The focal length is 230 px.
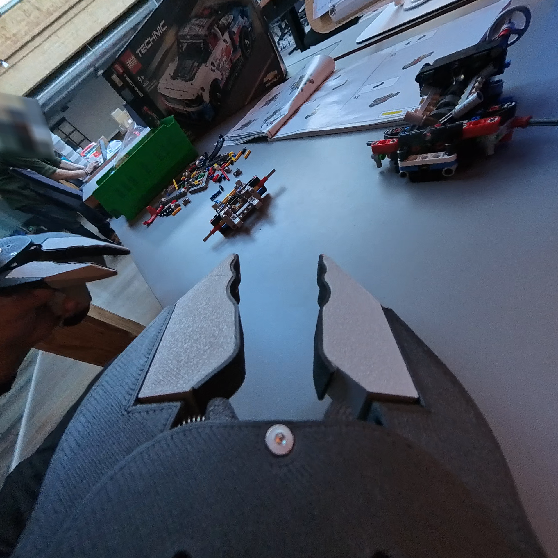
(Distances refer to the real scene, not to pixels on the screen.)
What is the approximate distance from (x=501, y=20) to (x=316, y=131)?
0.654 feet

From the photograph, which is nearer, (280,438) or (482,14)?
(280,438)

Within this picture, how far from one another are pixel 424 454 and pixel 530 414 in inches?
3.53

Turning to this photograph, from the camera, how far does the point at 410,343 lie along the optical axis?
7.7 cm

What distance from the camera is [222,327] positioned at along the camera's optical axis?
8.3cm

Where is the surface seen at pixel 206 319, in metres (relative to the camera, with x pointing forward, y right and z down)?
(0.086, -0.027, 0.015)

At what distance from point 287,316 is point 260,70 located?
73.8cm

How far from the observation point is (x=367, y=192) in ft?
0.722

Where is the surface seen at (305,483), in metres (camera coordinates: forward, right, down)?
(0.044, 0.005, 0.038)

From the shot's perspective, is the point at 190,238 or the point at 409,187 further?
the point at 190,238

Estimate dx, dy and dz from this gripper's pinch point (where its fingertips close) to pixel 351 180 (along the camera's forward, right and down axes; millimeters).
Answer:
(91, 76, -89)

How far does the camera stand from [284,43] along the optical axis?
442.8 centimetres

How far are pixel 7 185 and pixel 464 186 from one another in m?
3.638

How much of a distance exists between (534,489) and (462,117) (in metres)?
0.220

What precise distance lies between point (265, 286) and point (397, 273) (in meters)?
0.113

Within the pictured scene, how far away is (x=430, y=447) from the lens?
52mm

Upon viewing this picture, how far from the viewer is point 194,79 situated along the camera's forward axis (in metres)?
0.663

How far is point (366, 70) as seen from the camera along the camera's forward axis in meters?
0.360

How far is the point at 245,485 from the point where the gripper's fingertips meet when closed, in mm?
121

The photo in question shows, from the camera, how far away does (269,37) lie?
0.578 m

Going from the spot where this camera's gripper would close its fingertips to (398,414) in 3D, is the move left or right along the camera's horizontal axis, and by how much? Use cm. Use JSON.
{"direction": "right", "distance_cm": 3.0}

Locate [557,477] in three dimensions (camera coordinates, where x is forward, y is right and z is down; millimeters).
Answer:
(84, 101, 72)

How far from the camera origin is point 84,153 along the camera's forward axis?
4069 millimetres

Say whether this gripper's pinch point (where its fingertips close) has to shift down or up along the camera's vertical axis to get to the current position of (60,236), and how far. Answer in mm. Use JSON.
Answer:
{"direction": "up", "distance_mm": 41}

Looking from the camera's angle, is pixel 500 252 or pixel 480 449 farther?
pixel 500 252

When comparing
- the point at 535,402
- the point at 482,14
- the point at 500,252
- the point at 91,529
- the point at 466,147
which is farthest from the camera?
the point at 482,14

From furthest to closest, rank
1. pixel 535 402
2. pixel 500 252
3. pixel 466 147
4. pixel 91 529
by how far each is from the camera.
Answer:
pixel 466 147
pixel 500 252
pixel 535 402
pixel 91 529
